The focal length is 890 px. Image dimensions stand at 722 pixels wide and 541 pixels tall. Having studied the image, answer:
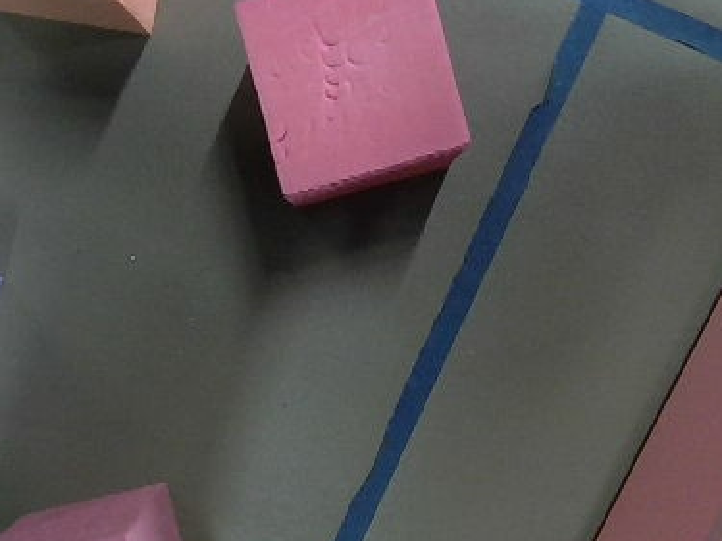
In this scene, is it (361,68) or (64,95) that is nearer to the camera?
(361,68)

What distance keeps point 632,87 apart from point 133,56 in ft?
0.60

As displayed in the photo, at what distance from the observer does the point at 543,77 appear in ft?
1.09

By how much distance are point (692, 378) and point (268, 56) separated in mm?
184

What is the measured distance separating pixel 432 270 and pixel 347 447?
7.4cm

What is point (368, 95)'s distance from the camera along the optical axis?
0.900 ft

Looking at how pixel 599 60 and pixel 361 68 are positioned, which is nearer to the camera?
pixel 361 68

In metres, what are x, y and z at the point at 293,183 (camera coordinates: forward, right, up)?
(0.275, -0.021, 0.027)

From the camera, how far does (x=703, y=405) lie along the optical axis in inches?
11.76

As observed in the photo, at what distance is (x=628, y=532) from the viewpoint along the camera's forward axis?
12.07 inches

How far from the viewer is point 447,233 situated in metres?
0.33

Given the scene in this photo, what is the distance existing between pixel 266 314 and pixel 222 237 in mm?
33

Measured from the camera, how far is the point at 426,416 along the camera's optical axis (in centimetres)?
33.4

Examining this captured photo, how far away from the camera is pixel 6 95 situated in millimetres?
331

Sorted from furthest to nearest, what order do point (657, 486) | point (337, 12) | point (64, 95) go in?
point (64, 95) → point (657, 486) → point (337, 12)

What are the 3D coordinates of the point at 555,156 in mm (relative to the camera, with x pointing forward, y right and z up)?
(332, 71, 41)

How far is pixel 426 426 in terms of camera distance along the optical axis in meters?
0.33

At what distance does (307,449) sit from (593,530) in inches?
4.40

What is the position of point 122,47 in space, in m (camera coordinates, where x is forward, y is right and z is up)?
(0.330, -0.089, 0.083)

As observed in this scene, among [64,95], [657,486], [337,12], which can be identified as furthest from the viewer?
[64,95]

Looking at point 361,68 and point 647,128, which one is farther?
point 647,128

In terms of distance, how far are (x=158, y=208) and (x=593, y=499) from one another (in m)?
0.20

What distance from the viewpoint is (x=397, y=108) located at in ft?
0.90
